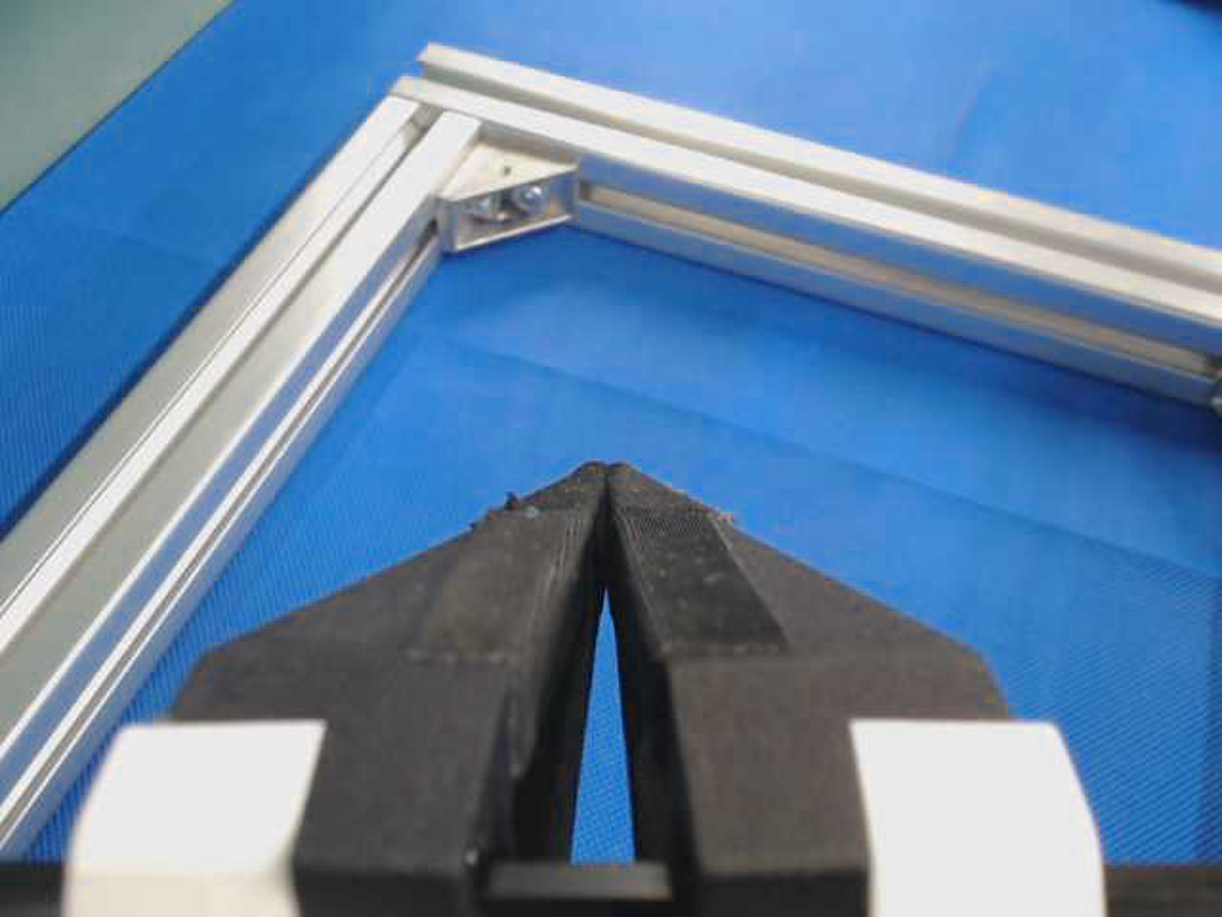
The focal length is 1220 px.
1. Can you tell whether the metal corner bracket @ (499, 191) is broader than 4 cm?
nope
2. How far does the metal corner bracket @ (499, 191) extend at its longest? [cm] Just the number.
3.7
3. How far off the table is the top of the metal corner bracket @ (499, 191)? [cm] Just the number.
2.3
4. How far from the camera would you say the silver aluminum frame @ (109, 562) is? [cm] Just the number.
23.8
